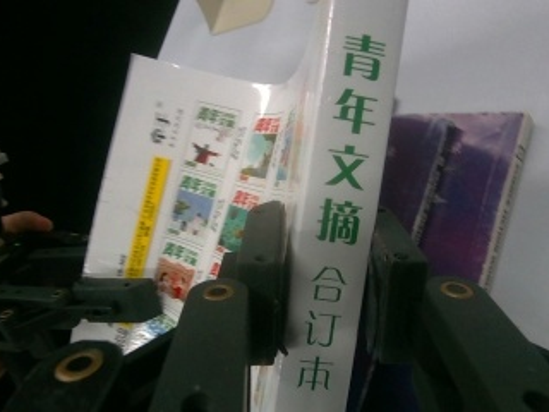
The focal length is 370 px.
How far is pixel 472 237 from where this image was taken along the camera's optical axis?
0.127 m

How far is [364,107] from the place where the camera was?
0.084 meters

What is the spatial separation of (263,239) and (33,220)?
0.242 m

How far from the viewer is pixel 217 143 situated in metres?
0.182

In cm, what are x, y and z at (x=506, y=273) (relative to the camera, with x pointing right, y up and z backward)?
(8.0, -2.3, -12.5)

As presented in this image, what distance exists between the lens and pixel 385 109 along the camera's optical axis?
8.4cm

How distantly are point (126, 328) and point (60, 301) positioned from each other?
0.116ft

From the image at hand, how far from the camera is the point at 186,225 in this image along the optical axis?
189 millimetres

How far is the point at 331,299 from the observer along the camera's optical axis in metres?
0.087

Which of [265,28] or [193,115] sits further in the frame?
[265,28]

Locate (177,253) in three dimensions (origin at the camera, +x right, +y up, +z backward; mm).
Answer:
(-49, -24, -190)

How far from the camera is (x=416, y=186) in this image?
142mm

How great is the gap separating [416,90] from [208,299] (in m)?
0.144

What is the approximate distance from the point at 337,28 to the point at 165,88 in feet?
0.391

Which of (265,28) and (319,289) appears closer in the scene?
(319,289)

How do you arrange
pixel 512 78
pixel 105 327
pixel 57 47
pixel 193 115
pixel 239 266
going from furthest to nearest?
1. pixel 57 47
2. pixel 105 327
3. pixel 193 115
4. pixel 512 78
5. pixel 239 266

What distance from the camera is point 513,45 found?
0.143 m
